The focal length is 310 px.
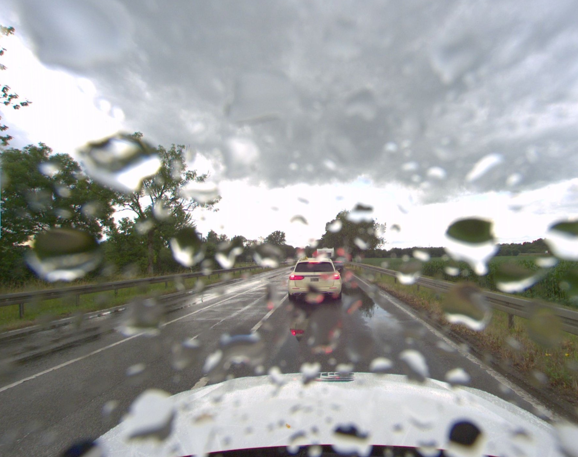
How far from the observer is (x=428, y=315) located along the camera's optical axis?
725 cm

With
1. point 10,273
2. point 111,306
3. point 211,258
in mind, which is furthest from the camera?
point 211,258

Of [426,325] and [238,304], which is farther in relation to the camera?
[238,304]

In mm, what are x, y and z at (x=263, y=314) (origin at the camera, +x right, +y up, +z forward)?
(-639, -2280, 8439)

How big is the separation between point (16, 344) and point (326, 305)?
846cm

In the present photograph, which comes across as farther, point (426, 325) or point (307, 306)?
point (307, 306)

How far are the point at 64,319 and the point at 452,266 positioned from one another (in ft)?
85.8

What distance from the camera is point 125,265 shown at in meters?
48.5

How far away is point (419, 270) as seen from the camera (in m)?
35.4

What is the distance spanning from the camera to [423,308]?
8101 millimetres

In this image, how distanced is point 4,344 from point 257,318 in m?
6.67

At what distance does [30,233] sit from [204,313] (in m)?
28.1

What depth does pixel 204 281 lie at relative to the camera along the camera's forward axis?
21932 mm

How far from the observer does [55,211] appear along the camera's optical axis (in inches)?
1284

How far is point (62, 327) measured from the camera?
35.0ft

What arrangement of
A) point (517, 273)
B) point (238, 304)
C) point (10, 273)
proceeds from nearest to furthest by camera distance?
point (238, 304) < point (517, 273) < point (10, 273)

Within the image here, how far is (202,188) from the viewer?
2581 cm

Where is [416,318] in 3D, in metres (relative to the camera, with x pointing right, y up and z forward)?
(3.03, -2.10, 6.99)

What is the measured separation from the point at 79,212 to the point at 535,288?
110 feet

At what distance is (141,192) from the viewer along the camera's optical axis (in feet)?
78.8

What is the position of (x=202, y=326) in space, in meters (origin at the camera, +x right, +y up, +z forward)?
(-1.97, -2.25, 7.45)

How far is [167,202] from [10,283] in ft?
49.6

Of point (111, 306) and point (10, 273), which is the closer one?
point (111, 306)
